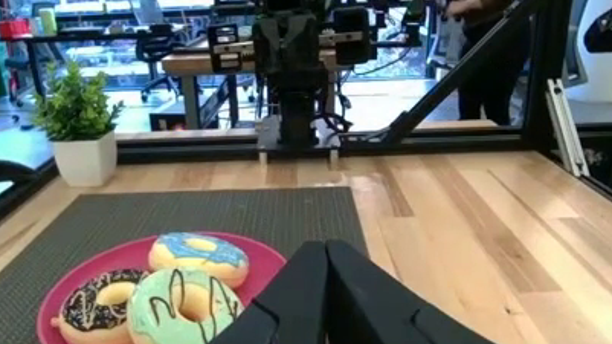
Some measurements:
Question: Tell me by how much the spot at column 2, row 12 is farther from the camera than the spot at column 336, row 220.
Options: 7.120 m | 3.259 m | 15.555 m | 33.980 m
Answer: 3.259 m

Question: I need to know: is the spot at column 25, row 61 over 2 m from the camera?
Options: No | Yes
Answer: Yes

Question: Distance, the spot at column 550, row 309 to the spot at column 354, row 179?
Options: 1.432 m | 0.677 m | 0.320 m
Answer: 0.320 m

Question: I need to know: is the spot at column 550, row 309 nearer the camera than the spot at column 273, row 26 is?
Options: No | Yes
Answer: Yes

Question: Let me check the distance from the spot at column 336, row 220 to the spot at column 273, row 26.
Options: 0.224 m | 0.804 m | 0.424 m
Answer: 0.224 m

Question: How much distance separates the camera from the spot at column 354, row 179?
Options: 1.304 m | 0.344 m | 0.177 m | 0.670 m
Answer: 0.670 m

Question: Where along the depth axis is the spot at column 99, row 308, counting from the camera?
Options: 0.641 m | 1.183 m | 0.347 m
Answer: 0.347 m

